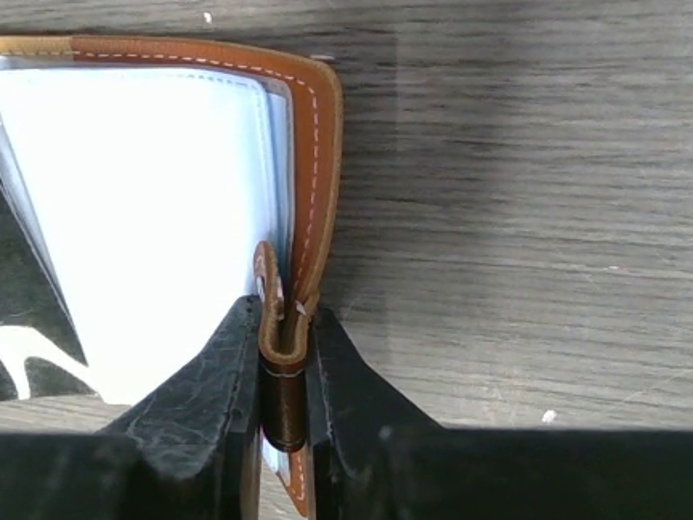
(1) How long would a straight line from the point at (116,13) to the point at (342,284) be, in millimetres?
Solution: 70 millimetres
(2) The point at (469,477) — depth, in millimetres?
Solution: 34 millimetres
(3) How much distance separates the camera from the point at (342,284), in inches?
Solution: 5.8 inches
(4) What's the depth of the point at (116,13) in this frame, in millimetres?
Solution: 125 millimetres
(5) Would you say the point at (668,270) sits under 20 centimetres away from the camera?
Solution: yes
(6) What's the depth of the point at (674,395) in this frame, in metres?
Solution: 0.142 metres
